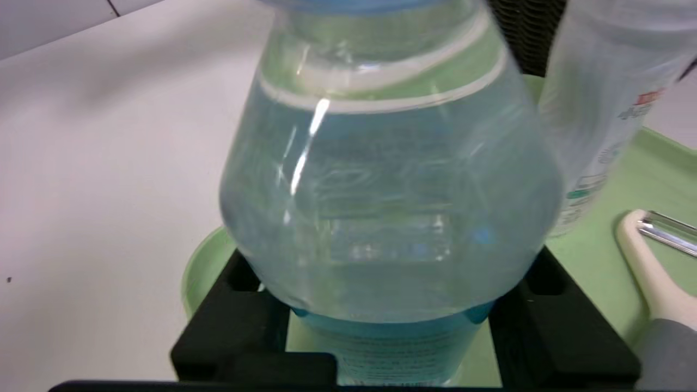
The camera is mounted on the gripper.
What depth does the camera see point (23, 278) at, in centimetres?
Looks like 21.9 cm.
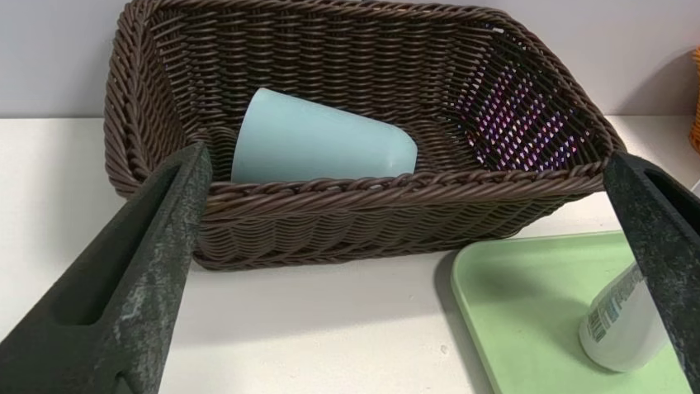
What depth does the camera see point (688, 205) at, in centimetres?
Looks like 9.7 cm.
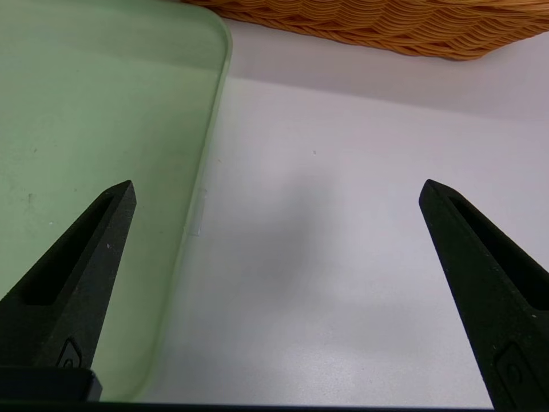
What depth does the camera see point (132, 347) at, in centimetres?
Looks like 20.8 cm.
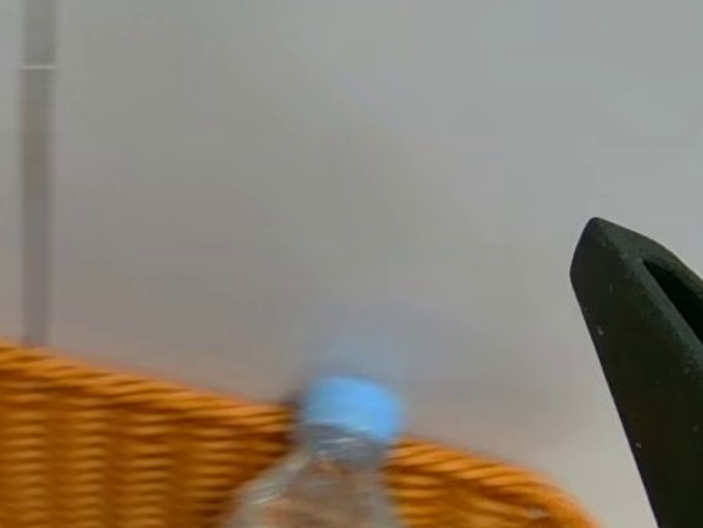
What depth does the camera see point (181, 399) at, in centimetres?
Looks like 33.6 cm.
